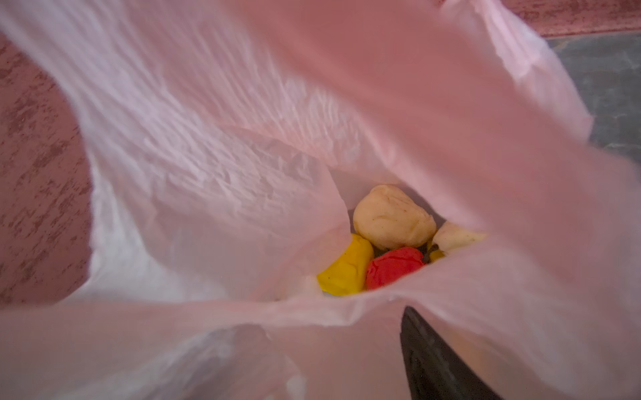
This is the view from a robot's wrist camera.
<question>Verify: TCP axis passes within 4.4 cm of the red strawberry. (yes/no)</question>
<answer>no</answer>
<question>How far in the gripper's pointing direction does the red strawberry lie beyond the fingertips? Measure in centimeters. Round it.</question>
<answer>10 cm</answer>
